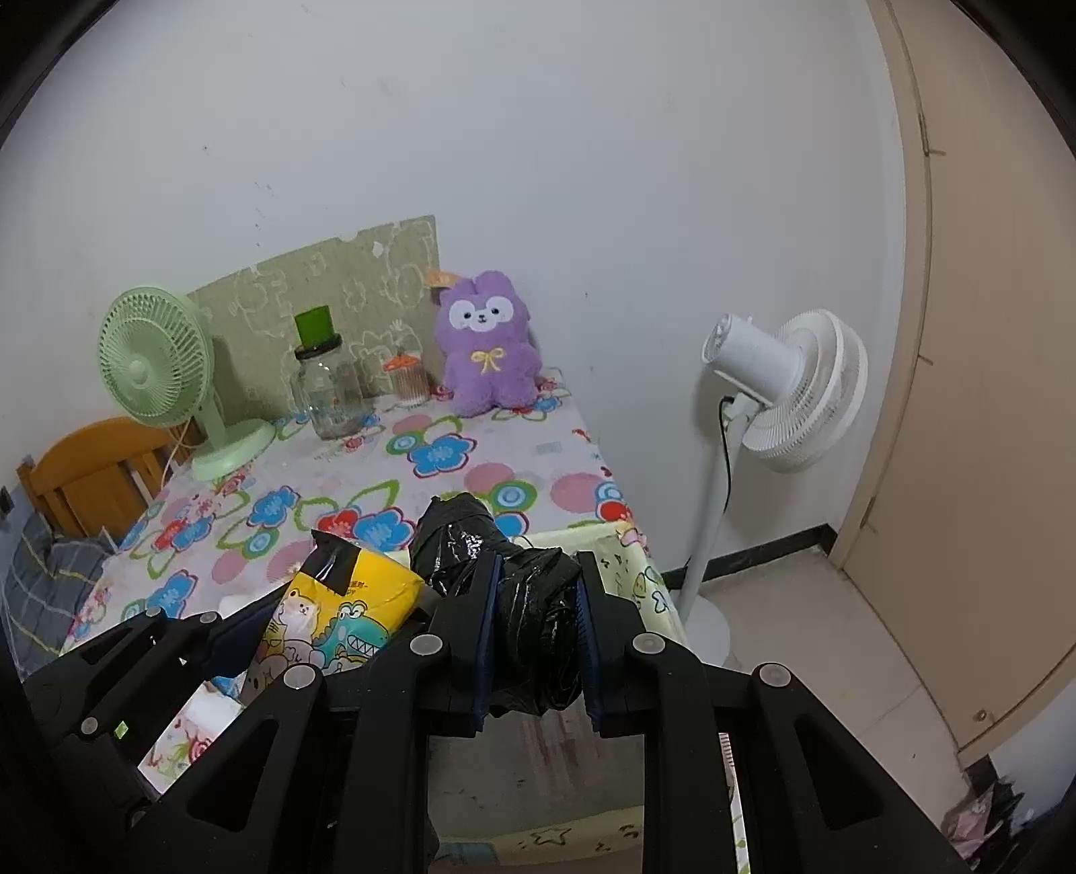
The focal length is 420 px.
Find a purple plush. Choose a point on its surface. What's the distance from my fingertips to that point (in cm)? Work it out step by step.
Where the fingertips would meet: at (538, 575), depth ≈ 12.9 cm
Purple plush: at (479, 329), depth ≈ 53.9 cm
Ahead = object depth − fingertip depth = 53.9 − 12.9 = 41.0 cm
Right of the fingertips ≈ -7.5 cm
Down from the fingertips ≈ -21.5 cm
Distance = √(ahead² + right² + down²) = √(41.0² + (-7.5)² + (-21.5)²) = 46.9 cm
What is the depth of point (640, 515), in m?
0.912
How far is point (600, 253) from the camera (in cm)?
60.6
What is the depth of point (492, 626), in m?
0.089
